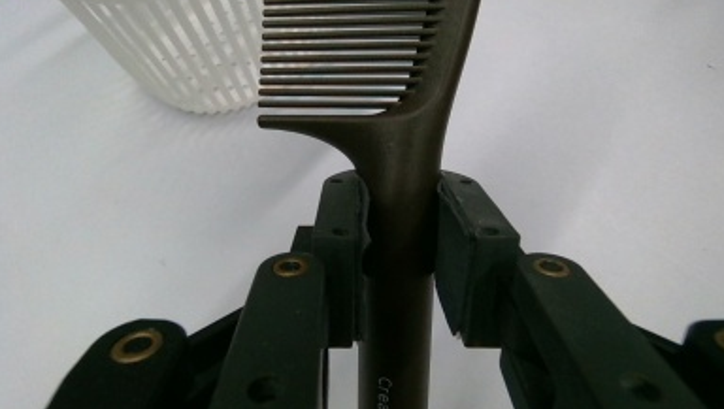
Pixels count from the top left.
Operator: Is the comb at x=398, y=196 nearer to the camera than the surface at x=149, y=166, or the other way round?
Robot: the comb at x=398, y=196
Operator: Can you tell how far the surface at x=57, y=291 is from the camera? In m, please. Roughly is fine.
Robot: approximately 0.19 meters
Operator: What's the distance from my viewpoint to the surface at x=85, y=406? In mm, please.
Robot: approximately 51 millimeters
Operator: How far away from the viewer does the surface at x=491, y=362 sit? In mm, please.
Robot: approximately 171 millimeters
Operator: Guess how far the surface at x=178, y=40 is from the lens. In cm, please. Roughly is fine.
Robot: approximately 17 centimeters
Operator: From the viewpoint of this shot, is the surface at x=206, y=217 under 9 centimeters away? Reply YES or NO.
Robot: NO
